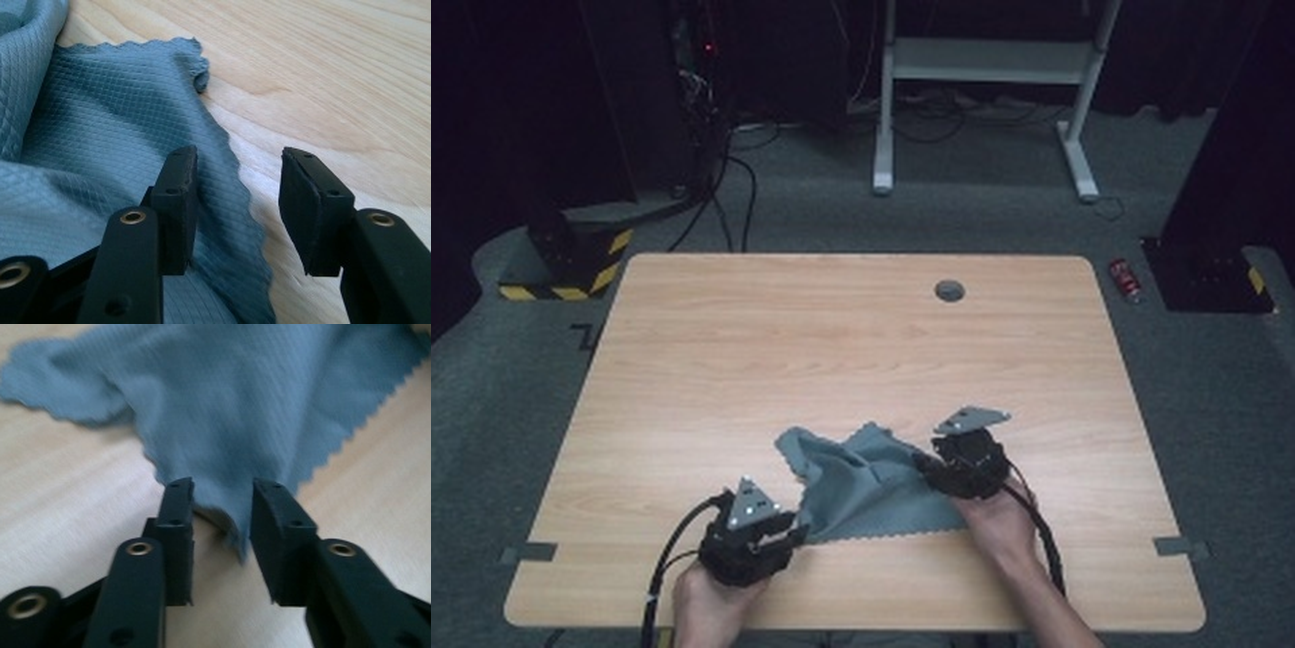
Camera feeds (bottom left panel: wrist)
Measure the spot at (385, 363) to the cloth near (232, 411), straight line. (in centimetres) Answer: 14.6
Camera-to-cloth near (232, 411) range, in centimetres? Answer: 12.3
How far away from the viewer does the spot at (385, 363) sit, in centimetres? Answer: 20.7
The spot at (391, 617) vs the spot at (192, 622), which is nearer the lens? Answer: spot at (391, 617)
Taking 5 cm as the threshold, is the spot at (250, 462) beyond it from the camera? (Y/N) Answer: Y
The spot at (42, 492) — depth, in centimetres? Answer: 12.5
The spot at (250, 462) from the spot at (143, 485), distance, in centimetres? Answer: 5.1
